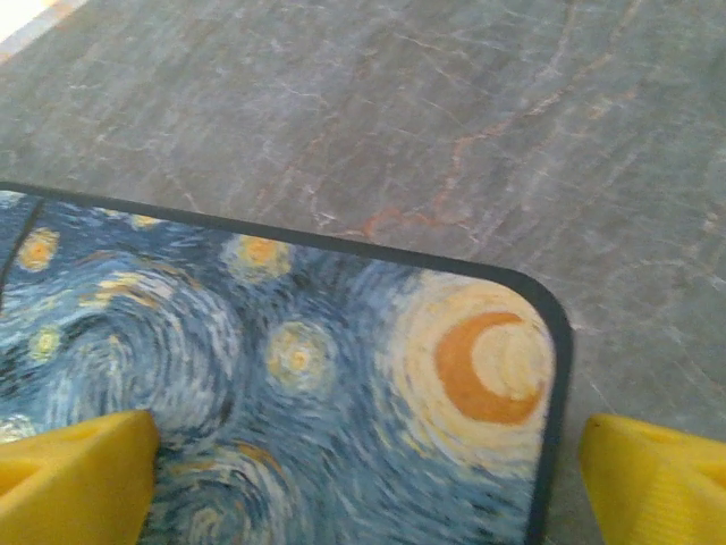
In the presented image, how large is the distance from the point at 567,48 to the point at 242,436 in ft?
0.617

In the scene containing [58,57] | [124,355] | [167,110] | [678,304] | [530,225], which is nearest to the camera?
[124,355]

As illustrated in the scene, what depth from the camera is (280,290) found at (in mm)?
95

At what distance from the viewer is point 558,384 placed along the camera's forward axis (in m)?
0.076

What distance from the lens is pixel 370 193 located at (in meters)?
0.184

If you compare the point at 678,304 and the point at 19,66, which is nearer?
the point at 678,304

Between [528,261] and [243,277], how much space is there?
103 millimetres

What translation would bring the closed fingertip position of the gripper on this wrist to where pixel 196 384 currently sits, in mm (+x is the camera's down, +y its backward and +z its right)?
(-11, 0, -37)

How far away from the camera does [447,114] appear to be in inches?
7.33

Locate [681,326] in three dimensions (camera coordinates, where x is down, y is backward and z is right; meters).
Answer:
(0.018, -0.138, 0.098)

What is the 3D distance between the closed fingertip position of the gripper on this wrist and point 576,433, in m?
0.079

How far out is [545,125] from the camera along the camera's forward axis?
0.172m

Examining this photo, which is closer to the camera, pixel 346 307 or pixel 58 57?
pixel 346 307

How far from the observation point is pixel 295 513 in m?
0.080

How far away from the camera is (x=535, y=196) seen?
0.539ft

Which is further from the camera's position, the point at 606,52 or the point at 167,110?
the point at 167,110

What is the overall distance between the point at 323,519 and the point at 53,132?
280 mm

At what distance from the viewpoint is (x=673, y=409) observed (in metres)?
0.131

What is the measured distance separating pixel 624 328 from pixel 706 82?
0.098 metres

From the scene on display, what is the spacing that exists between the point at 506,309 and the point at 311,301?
0.039m

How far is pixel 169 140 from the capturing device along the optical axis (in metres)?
0.228

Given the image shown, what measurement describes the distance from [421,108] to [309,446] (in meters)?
0.153

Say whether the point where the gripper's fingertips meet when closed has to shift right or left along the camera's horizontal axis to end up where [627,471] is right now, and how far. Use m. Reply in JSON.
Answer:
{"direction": "right", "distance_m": 0.046}

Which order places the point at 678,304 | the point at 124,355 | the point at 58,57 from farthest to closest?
the point at 58,57, the point at 678,304, the point at 124,355

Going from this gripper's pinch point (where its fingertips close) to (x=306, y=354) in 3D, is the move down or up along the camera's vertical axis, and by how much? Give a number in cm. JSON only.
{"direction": "up", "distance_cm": 1.8}

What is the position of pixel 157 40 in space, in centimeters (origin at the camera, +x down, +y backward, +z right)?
(-13.4, -25.8, -12.4)

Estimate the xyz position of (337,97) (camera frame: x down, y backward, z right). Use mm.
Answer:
(-80, -206, -14)
